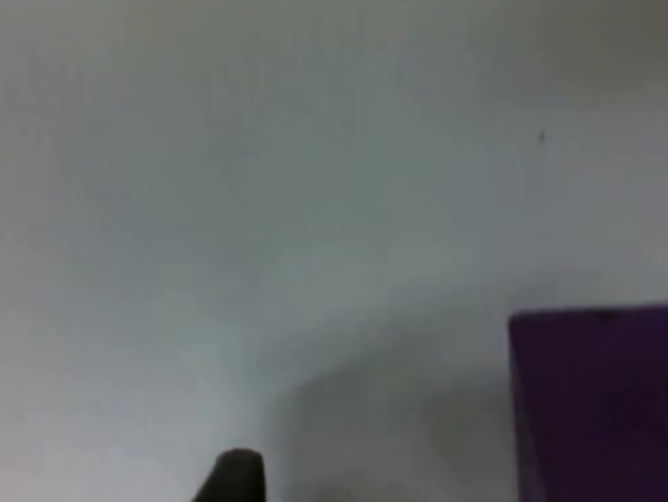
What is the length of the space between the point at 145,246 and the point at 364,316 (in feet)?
0.131

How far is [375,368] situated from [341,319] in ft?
0.033

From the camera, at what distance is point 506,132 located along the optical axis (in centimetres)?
14.0

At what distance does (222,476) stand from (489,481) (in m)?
0.053

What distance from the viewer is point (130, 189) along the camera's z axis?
14.0 cm

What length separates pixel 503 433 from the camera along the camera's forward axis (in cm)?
13.6

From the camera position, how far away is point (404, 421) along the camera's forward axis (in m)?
0.137

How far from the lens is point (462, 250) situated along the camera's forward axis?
0.139m

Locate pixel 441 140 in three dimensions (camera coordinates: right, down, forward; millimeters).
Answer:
(18, -19, 140)

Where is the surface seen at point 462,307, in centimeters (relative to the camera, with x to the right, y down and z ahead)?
(2.2, 1.0, 13.8)

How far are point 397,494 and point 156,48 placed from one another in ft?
0.287

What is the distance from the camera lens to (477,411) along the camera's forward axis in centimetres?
13.6

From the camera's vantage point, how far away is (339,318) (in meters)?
0.138

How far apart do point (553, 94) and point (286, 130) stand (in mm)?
45

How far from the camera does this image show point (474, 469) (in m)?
0.136

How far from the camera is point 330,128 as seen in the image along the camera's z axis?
14.1 cm

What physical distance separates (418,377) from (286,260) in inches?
1.19

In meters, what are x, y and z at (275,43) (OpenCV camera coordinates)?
(-0.010, -0.036, 0.142)
